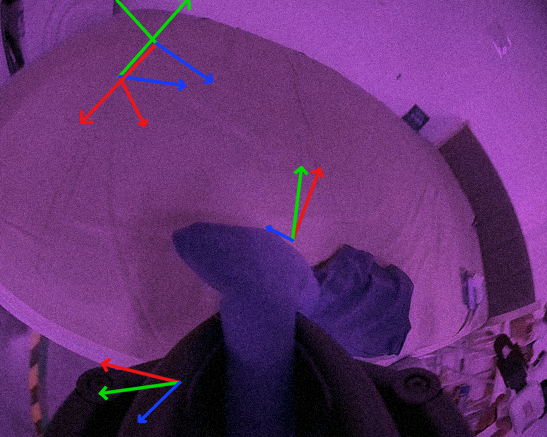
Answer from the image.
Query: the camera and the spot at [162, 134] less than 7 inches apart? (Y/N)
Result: N.
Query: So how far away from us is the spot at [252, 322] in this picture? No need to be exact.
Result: 3 inches.
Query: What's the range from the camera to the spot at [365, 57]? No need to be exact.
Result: 31 inches.
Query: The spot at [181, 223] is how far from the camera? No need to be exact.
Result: 10 inches.
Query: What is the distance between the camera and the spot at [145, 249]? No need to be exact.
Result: 8 inches.
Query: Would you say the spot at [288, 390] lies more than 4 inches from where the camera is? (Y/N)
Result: N.
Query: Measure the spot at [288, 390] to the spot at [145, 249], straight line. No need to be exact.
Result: 9 inches.
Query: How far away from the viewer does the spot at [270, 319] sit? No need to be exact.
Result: 3 inches.
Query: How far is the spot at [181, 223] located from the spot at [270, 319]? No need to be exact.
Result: 8 inches.
